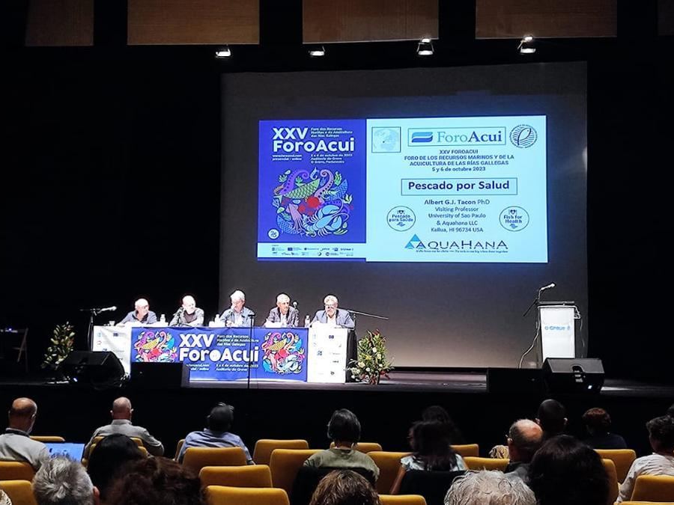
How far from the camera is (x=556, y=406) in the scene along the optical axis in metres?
4.42

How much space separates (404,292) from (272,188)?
6.46ft

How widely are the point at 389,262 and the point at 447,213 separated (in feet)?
2.93

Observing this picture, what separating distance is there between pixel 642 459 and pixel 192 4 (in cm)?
685

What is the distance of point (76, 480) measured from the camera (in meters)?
2.44

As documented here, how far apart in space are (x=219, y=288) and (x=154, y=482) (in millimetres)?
8929

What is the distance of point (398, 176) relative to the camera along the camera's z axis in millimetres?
10086

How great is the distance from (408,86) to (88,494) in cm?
849

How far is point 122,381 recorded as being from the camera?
25.2 feet

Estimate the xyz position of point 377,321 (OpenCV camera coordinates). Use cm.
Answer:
(47, 80, 1032)

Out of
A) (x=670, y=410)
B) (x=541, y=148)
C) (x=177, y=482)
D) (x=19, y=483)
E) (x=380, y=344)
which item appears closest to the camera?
(x=177, y=482)

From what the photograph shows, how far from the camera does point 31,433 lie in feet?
24.8

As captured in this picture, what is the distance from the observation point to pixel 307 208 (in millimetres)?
10302

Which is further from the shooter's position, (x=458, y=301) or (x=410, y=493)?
(x=458, y=301)

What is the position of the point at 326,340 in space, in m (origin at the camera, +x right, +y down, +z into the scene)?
(-0.10, 0.84, 8.40)

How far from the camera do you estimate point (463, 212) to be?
991 cm

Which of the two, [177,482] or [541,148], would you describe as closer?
[177,482]

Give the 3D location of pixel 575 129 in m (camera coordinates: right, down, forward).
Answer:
(2.71, -1.40, 10.05)

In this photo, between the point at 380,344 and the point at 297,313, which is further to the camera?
the point at 297,313

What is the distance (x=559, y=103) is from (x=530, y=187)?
1087 mm

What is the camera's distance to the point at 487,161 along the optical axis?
9918mm

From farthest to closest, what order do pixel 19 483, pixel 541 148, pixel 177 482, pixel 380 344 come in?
pixel 541 148 → pixel 380 344 → pixel 19 483 → pixel 177 482

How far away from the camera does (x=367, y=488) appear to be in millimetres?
2157
